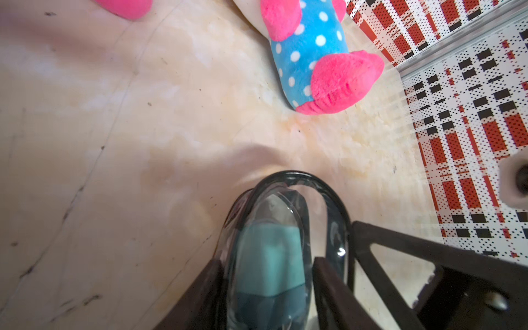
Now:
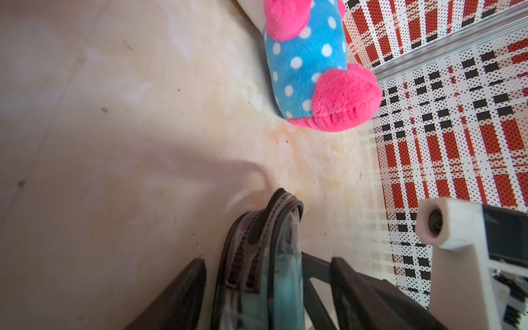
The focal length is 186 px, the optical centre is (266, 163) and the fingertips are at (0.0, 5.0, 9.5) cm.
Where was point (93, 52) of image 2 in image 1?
[143, 68]
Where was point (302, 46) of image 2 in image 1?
[298, 41]
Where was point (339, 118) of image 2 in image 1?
[335, 96]
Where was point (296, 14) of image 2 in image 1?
[286, 15]
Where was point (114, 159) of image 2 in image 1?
[155, 137]
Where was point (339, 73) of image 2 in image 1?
[332, 56]
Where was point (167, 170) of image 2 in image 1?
[191, 147]
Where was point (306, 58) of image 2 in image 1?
[302, 51]
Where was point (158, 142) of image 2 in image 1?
[185, 127]
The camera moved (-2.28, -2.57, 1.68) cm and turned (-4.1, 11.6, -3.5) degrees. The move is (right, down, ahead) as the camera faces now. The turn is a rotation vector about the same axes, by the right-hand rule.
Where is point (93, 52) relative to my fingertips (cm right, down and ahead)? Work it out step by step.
Match in image 1: (143, 68)
Lens distortion: small
Without the rotation = (143, 68) rotated by (4.1, -11.6, 3.5) degrees = (80, 20)
Parallax in y = 20 - 52 = -32 px
Pixels from centre = 20 - 163 = -143 px
Depth = (focal length * move down - pixels from centre * move ahead) / parallax = (186 * (-2.57) - (-143) * 1.68) / (-32) = (-478.02 - (-240.24)) / (-32) = -237.78 / (-32) = 7.4 cm
Right of the camera: about -6.9 cm
Down from the camera: about -4.1 cm
From the fingertips = (right, down, depth) - fingertips = (-6.9, -4.1, 7.4) - (0.0, 5.0, 9.5) = (-6.9, -9.1, -2.1) cm
Between the fingers? no
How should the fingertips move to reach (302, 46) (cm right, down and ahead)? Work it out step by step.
Match in image 1: (298, 41)
Lens distortion: small
Without the rotation = (298, 41) rotated by (4.1, -11.6, 3.5) degrees = (269, 25)
Parallax in x = 269 - 302 = -33 px
Pixels from centre = 269 - 266 = 3 px
Depth = (focal length * move right - pixels from centre * move ahead) / parallax = (186 * (-2.28) - 3 * 1.68) / (-33) = (-424.08 - 5.04) / (-33) = -429.12 / (-33) = 13.0 cm
Right of the camera: about 2.5 cm
Down from the camera: about -7.7 cm
From the fingertips = (right, down, depth) - fingertips = (2.5, -7.7, 13.0) - (0.0, 5.0, 9.5) = (2.5, -12.7, 3.5) cm
Between the fingers? no
